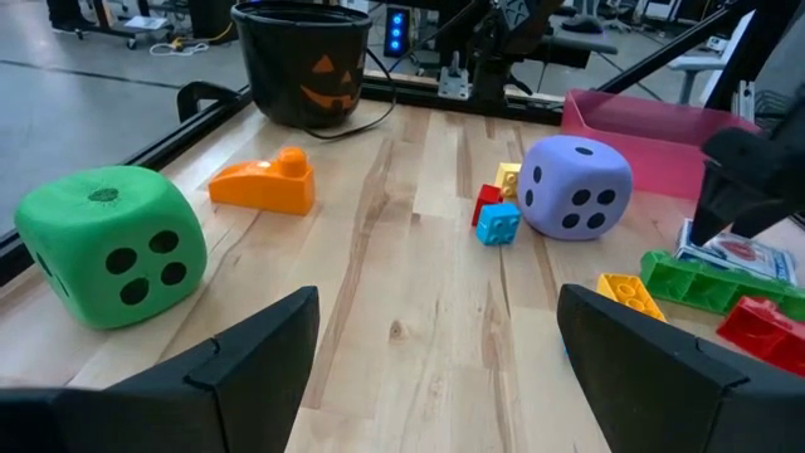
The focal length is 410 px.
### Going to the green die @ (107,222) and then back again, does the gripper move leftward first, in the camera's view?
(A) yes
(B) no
A

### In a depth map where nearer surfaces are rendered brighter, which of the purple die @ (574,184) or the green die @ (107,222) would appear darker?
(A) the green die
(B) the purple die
B

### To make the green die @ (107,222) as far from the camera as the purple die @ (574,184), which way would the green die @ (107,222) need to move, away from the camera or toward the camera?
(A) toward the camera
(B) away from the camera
B

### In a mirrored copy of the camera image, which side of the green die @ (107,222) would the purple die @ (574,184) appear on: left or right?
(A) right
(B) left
B

